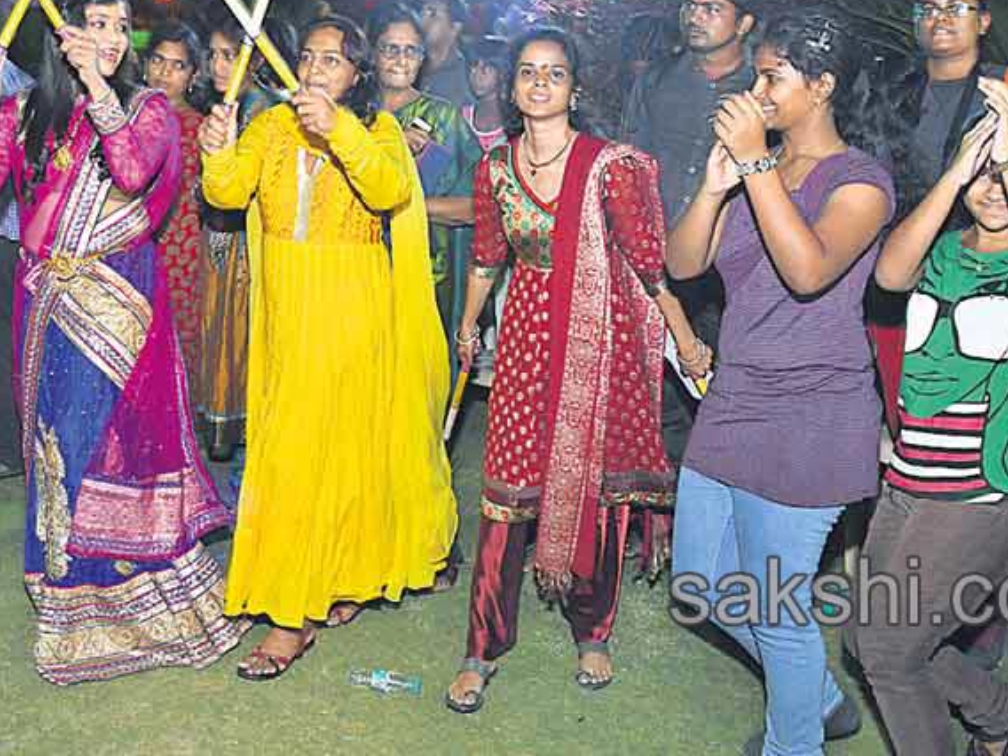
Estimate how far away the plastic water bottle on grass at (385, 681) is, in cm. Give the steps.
Opposite edges: (350, 674), (421, 689)
True size ≈ 19.7 cm
Size in the image = √((421 − 350)² + (689 − 674)²) = 73 px
Focal length ≈ 1310 px
Distance from the camera = focal length × true size / size in the image = 1310 × 19.7 / 73 = 353.5 cm
